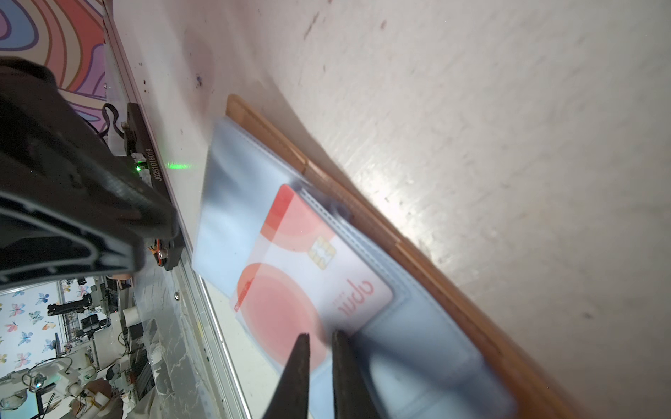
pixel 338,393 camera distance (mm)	66
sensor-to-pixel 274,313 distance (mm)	112
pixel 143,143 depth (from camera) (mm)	263
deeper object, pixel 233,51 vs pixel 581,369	pixel 233,51
